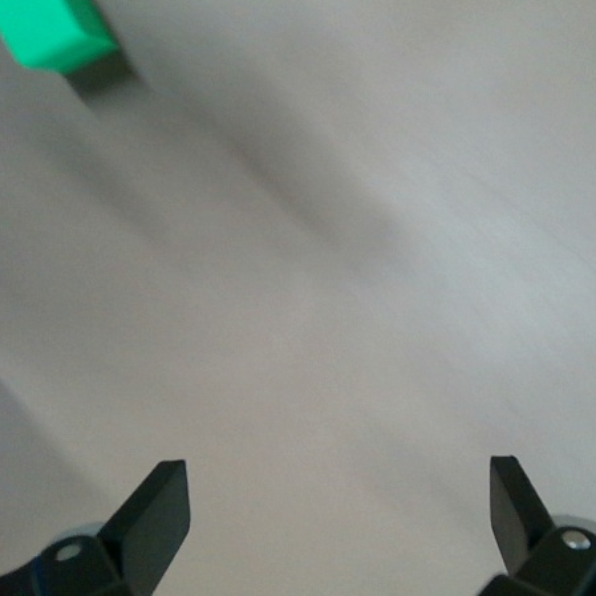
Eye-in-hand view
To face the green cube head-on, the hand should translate 14 cm left and 17 cm up.
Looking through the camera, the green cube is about 24 cm away.
